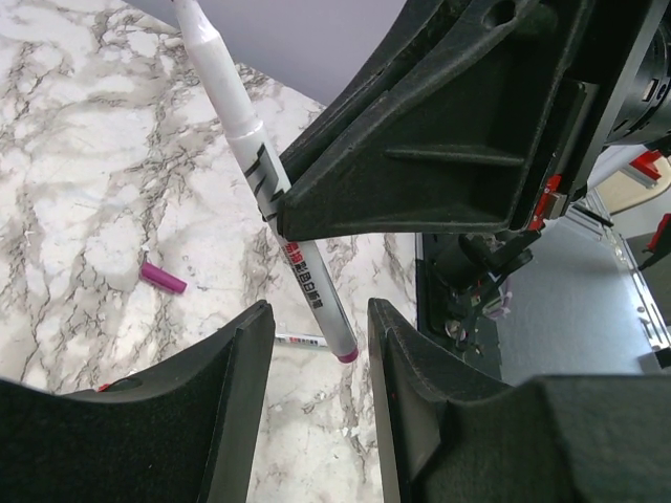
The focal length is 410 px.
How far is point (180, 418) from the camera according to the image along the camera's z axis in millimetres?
61

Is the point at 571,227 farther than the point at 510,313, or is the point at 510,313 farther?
the point at 571,227

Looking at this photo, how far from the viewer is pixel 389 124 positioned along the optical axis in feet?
0.36

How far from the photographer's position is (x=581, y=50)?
0.401 feet

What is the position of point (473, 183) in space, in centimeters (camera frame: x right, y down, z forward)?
(4.6, -2.5, 14.1)

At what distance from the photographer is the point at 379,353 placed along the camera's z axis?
0.11 metres

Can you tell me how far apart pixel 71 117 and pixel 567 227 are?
855 mm

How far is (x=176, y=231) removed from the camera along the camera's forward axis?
0.41 meters

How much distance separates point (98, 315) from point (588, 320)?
70.9 centimetres

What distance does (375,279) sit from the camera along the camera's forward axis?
0.50 meters

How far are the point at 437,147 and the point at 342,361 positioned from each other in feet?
0.28

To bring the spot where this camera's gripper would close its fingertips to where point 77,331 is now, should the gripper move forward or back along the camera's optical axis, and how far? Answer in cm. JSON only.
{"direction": "forward", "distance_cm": 17.0}

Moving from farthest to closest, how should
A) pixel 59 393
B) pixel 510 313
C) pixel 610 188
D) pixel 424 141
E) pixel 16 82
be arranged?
1. pixel 610 188
2. pixel 510 313
3. pixel 16 82
4. pixel 59 393
5. pixel 424 141

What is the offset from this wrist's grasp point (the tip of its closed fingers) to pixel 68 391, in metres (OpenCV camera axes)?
(-0.190, 0.079, 0.147)

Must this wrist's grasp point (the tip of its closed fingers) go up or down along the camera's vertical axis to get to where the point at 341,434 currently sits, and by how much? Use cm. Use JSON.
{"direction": "down", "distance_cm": 14.4}

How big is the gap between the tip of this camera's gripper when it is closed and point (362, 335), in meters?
0.31

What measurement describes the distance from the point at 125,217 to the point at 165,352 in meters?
0.14

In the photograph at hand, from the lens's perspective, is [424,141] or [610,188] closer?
[424,141]

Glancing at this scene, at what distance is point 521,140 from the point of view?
0.13 metres

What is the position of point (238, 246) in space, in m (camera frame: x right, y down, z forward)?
(-0.107, -0.011, 0.436)

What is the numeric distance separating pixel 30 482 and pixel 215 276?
37.9cm

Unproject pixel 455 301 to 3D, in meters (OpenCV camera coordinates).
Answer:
(0.150, 0.057, 0.532)

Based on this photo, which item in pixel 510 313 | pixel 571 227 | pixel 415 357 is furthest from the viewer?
pixel 571 227

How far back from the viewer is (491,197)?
140mm

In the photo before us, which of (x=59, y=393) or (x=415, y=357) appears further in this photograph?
(x=59, y=393)

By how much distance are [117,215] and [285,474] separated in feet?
0.92

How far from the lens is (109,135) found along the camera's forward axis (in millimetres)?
435
